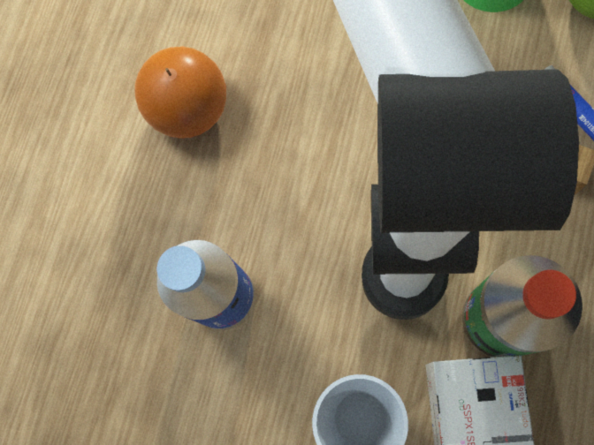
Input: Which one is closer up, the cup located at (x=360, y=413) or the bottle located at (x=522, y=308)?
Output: bottle
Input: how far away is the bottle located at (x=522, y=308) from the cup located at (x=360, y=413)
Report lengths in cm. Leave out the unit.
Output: 18.8
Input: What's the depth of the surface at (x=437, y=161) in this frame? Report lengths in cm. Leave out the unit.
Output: 21.4
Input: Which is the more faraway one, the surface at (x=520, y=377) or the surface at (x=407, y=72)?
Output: surface at (x=520, y=377)
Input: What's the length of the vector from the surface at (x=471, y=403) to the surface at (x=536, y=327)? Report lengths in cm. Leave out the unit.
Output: 9.0
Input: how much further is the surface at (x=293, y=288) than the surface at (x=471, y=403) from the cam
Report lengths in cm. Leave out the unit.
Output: 10.0
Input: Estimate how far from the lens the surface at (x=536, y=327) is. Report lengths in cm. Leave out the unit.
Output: 45.8
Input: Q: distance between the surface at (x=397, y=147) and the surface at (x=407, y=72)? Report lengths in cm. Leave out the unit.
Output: 3.5
